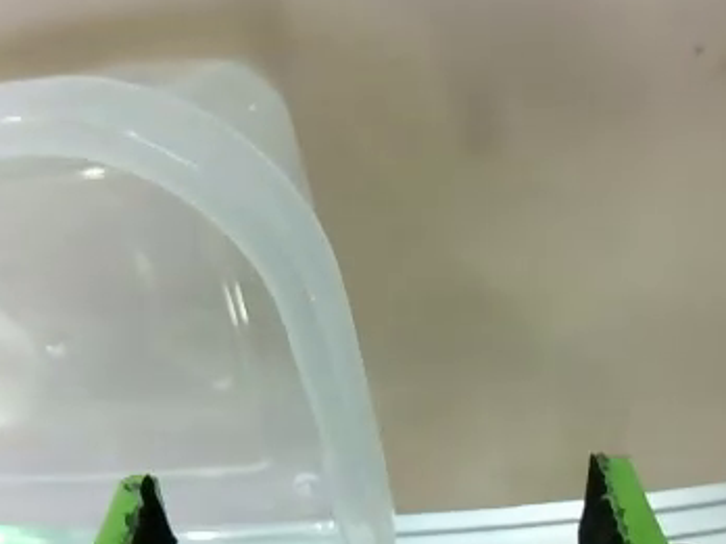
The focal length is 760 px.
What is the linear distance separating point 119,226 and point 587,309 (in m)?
0.13

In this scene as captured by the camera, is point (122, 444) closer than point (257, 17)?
No

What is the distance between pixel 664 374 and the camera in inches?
8.54

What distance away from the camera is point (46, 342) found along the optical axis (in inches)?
8.78

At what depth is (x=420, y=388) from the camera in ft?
0.73

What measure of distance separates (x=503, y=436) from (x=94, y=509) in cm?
15.2

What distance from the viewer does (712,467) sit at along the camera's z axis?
0.24 m

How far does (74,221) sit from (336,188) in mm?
75

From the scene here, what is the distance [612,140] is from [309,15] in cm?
8.0

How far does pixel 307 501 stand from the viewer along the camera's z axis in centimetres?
25.2

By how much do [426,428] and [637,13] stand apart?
136mm

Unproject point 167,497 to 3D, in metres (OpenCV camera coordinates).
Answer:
(-0.069, 0.079, 0.254)

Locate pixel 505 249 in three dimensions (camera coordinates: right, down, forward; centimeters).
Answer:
(3.8, -0.6, 19.9)

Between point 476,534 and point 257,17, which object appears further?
point 476,534

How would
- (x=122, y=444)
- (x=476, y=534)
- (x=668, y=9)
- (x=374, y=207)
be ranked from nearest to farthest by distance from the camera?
(x=668, y=9) → (x=374, y=207) → (x=122, y=444) → (x=476, y=534)

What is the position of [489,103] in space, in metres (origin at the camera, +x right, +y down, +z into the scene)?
(0.031, -0.041, 0.180)

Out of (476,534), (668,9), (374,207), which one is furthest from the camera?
(476,534)

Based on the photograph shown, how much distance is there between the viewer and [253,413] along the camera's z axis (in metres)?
0.23

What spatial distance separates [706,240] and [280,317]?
4.76 inches

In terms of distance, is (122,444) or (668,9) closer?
(668,9)

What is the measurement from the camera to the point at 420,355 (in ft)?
0.71

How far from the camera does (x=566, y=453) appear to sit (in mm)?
234

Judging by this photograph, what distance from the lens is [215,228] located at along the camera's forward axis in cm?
19.9
